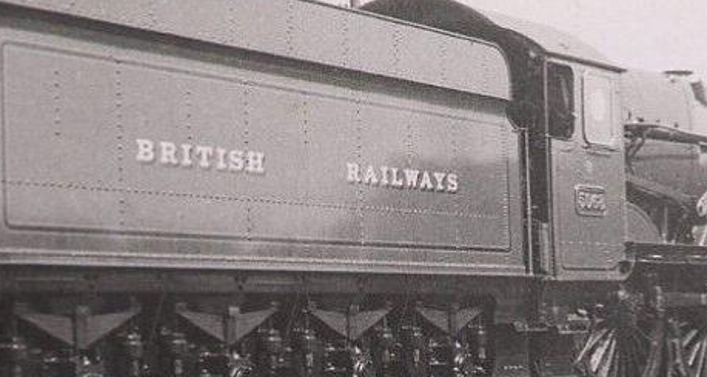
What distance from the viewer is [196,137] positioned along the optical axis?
32.8 ft

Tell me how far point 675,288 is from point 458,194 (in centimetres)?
430

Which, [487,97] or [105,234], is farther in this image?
[487,97]

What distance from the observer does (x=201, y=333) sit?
1019cm

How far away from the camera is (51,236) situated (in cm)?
884

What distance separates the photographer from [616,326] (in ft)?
49.0

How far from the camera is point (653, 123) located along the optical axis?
16.0 meters

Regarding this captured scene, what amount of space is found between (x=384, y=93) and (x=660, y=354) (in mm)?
5395

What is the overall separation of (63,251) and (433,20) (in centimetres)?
603

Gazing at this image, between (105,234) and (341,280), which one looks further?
(341,280)

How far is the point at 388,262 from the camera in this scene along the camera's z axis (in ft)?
37.9

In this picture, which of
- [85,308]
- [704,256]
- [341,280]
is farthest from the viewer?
[704,256]

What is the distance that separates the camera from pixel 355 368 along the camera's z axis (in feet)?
37.2

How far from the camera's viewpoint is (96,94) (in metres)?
9.27

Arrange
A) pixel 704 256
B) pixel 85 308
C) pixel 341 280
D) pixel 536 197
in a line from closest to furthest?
pixel 85 308
pixel 341 280
pixel 536 197
pixel 704 256

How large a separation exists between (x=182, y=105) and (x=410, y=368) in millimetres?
3455

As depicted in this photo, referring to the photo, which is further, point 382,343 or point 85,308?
point 382,343

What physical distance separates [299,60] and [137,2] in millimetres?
1690

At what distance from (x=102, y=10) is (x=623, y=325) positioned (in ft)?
25.2

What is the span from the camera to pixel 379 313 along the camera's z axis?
11.6 meters

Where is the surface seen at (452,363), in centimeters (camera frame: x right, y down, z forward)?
(87, 154, 1244)

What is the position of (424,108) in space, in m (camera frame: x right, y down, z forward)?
(0.61, -0.69, 12.24)

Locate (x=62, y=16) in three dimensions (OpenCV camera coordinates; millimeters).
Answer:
(-1864, -1104, 9033)
